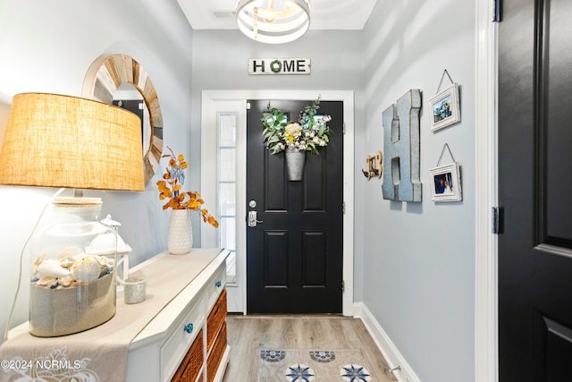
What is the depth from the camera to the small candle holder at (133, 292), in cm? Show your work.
Edge pixels: (134, 276), (134, 304)
Physical size across the line of sight ≈ 10.2 cm
Size in the image = 304 − 276 = 28 px
Focal length ≈ 290 px
Distance from the camera = focal length × physical size / size in the image = 290 × 10.2 / 28 = 105.6 cm
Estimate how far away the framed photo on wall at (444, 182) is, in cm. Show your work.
Edge pixels: (446, 164), (445, 202)
Physical size across the line of sight ≈ 18.2 cm
Size in the image = √((446 − 445)² + (202 − 164)²) = 38 px
Distance from the camera = focal length × physical size / size in the image = 290 × 18.2 / 38 = 138.9 cm
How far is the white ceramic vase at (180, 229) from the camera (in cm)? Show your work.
Edge pixels: (180, 209), (180, 254)
Physical size across the line of sight ≈ 29.5 cm
Size in the image = 254 − 209 = 45 px
Distance from the camera = focal length × physical size / size in the image = 290 × 29.5 / 45 = 190.1 cm
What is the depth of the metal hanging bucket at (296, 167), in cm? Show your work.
Edge pixels: (295, 149), (295, 181)
Physical size across the line of sight ≈ 30.5 cm
Size in the image = 181 − 149 = 32 px
Distance from the camera = focal length × physical size / size in the image = 290 × 30.5 / 32 = 276.4 cm
